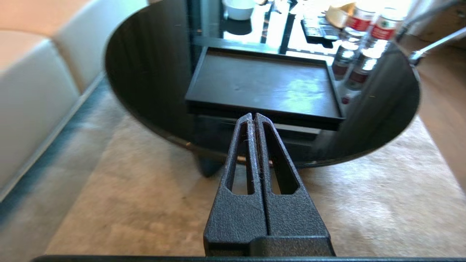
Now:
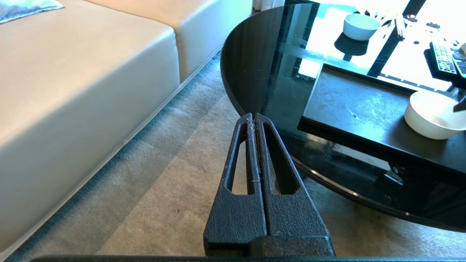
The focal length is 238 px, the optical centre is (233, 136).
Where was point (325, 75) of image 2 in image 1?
[210, 57]
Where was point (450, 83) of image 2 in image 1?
[321, 45]
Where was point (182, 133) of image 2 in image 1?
[96, 147]
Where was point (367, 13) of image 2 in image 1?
out of view
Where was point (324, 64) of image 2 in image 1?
[209, 47]
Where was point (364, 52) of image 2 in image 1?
[250, 30]
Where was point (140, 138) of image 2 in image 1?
[46, 164]
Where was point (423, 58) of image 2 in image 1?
[297, 27]
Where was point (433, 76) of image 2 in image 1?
[307, 41]
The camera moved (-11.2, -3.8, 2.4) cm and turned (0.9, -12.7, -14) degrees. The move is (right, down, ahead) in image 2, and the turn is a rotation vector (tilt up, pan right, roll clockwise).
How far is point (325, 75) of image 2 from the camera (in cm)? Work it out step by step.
In image 1: (210, 57)
Lens distortion: small
With the camera's turn undone = (210, 57) rotated by (-0.9, 12.7, 14) degrees = (282, 63)
Disparity in x = 282 − 325 = -43 px
Pixels from centre = 282 − 233 = 49 px
Depth = (focal length × move right − pixels from centre × move ahead) / disparity = (238 × (-11.2) − 49 × 2.4) / (-43) = (-2665.6 − 117.6) / (-43) = -2783.2 / (-43) = 64.7 cm
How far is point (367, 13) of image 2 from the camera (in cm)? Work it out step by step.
In image 1: out of view, so can't triangulate
Estimated depth ≈ 96.4 cm
